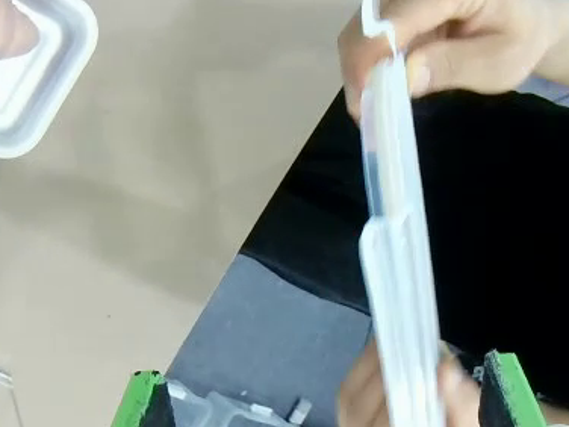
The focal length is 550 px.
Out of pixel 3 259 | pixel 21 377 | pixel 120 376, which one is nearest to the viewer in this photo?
pixel 3 259

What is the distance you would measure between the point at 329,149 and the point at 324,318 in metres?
1.39

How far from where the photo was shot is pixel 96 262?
0.50 meters

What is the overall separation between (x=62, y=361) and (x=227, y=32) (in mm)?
359

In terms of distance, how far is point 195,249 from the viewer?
22.18 inches

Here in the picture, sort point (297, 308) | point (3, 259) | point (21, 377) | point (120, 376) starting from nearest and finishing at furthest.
1. point (3, 259)
2. point (21, 377)
3. point (120, 376)
4. point (297, 308)

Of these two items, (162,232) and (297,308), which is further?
(297,308)

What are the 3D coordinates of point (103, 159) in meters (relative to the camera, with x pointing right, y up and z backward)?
(-0.164, 0.050, -0.481)

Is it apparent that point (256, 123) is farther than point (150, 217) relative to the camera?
Yes

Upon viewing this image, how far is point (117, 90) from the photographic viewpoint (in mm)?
472

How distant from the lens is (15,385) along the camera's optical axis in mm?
474

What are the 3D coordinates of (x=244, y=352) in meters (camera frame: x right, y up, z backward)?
(-0.138, -0.466, -1.822)

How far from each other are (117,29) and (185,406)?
1.46 metres

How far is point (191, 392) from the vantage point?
1.70 meters

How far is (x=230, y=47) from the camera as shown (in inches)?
20.79

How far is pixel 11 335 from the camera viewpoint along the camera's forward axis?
0.46 metres

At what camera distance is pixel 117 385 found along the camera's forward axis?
544mm

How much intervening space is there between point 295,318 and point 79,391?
4.721 feet

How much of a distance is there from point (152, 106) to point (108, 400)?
1.001 ft

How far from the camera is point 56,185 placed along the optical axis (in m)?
0.46

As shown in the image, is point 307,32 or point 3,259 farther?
point 307,32

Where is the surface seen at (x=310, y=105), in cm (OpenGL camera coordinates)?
(2.9, 12.0, -60.4)

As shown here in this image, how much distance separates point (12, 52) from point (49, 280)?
0.684 ft
